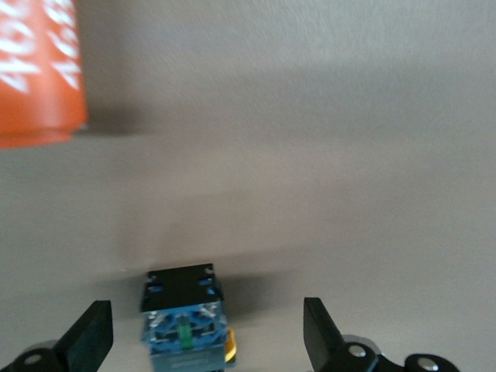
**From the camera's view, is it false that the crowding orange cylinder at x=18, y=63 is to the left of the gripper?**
no

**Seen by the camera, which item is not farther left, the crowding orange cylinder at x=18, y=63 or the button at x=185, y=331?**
the button

